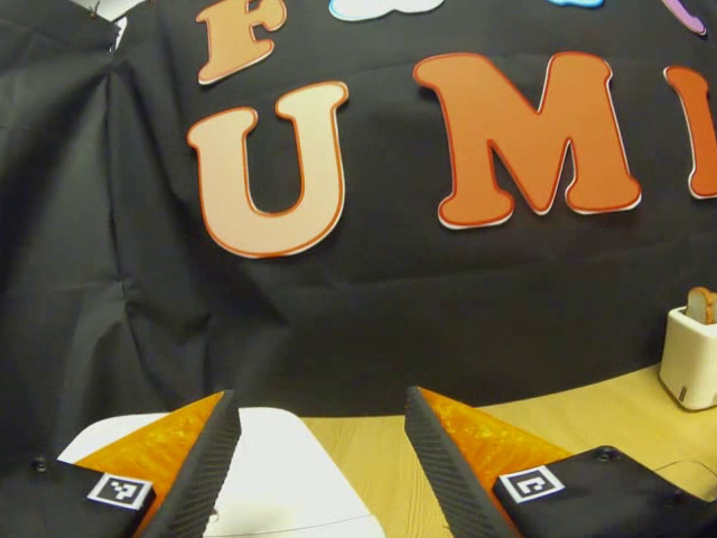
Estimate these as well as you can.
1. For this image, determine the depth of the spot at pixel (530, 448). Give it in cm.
About 9.5 centimeters.
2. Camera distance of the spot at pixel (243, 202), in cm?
Its depth is about 57.1 centimeters.
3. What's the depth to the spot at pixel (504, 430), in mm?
Roughly 110 millimeters.
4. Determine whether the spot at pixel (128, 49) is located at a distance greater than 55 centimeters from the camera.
yes
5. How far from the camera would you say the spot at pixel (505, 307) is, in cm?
That's 51.2 centimeters.
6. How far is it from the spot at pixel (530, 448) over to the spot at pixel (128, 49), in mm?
That's roughly 1252 millimeters.
